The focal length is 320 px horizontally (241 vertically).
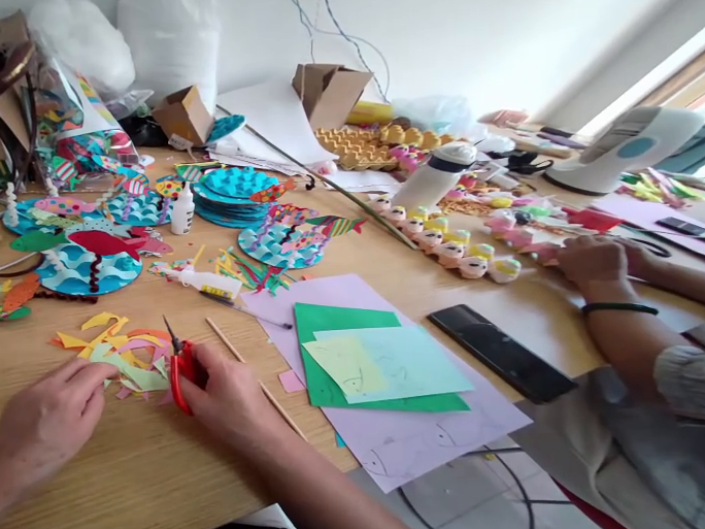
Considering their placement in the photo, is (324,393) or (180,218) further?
(180,218)

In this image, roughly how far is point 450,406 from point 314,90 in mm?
1068

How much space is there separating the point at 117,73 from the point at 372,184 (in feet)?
2.293

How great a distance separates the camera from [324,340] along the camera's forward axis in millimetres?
419

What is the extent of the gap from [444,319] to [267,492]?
0.379 metres

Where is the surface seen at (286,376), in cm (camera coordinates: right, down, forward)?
(-6.6, 16.4, 35.6)

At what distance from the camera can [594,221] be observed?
103.4 centimetres

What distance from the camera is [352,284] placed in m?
0.536

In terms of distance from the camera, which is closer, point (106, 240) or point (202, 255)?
point (106, 240)

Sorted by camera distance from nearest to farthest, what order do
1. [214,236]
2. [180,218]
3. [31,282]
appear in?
[31,282] < [180,218] < [214,236]

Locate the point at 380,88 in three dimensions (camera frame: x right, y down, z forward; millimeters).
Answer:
(88, -894, 1434)

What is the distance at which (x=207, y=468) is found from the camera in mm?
244

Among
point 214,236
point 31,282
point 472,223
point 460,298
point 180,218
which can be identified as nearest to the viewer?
point 31,282

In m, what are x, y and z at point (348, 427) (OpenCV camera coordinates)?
(-0.003, 0.215, 0.341)

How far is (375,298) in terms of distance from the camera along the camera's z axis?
0.522 m

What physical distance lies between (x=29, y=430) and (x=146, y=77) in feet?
3.336

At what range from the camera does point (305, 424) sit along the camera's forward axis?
0.323m

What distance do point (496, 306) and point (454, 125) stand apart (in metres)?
1.007

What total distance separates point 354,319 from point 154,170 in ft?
1.920

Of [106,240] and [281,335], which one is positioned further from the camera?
[281,335]

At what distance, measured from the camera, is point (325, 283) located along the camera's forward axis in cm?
51.6

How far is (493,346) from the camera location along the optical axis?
54.0 cm

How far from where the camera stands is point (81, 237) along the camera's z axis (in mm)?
275
